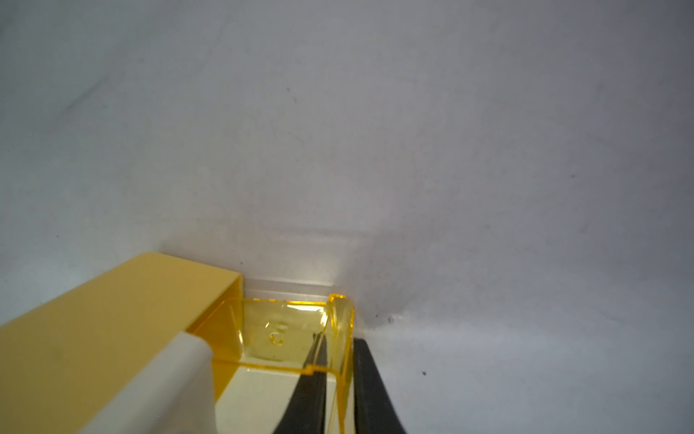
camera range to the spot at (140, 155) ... 3.8 in
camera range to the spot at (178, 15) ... 3.1 in
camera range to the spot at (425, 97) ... 2.8 in
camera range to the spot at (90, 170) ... 4.0 in
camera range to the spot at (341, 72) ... 2.9 in
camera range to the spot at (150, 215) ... 4.1 in
